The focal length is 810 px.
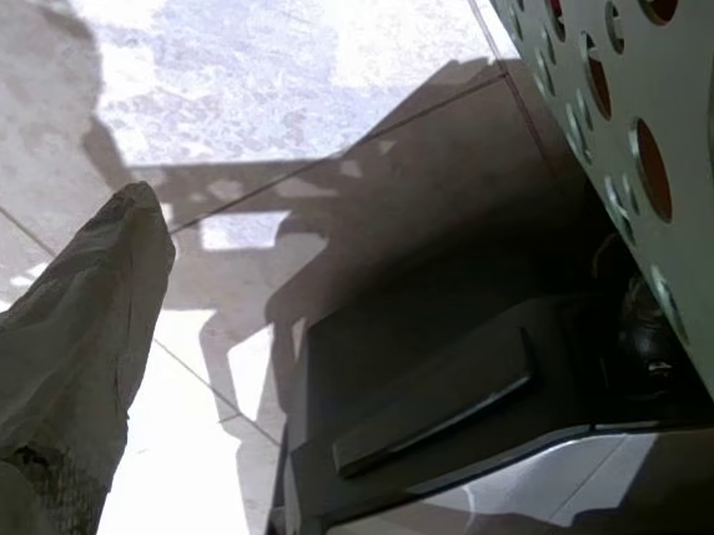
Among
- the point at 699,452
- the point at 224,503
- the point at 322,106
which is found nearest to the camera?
the point at 699,452

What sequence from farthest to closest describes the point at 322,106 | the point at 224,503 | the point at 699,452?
1. the point at 224,503
2. the point at 322,106
3. the point at 699,452

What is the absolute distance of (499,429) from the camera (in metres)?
0.38

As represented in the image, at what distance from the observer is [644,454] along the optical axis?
358 mm

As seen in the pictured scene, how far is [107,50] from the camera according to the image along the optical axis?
0.47 m

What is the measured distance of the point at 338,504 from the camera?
1.412 feet

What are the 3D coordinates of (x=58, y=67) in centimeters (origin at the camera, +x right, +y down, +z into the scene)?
(-17.1, -11.4, 47.0)

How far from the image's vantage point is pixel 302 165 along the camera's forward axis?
531 mm

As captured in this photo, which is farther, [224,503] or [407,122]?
[224,503]

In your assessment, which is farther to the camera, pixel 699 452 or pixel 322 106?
pixel 322 106

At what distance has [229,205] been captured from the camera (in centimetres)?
54.6

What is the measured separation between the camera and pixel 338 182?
21.42 inches

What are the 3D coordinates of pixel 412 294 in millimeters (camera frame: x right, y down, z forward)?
(40, 20, 598)

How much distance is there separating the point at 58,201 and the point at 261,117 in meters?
0.15

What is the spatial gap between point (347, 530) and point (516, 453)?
117 millimetres

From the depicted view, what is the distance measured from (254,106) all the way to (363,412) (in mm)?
196

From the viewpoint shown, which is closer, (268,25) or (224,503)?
(268,25)

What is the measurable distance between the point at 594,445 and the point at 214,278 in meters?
0.32

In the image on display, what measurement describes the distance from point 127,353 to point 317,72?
1.287ft

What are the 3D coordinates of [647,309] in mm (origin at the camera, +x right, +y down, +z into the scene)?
(128, 19, 356)

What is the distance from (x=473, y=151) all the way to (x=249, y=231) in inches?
6.35

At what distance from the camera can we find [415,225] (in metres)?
0.58

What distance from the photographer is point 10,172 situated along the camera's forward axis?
51.6 centimetres
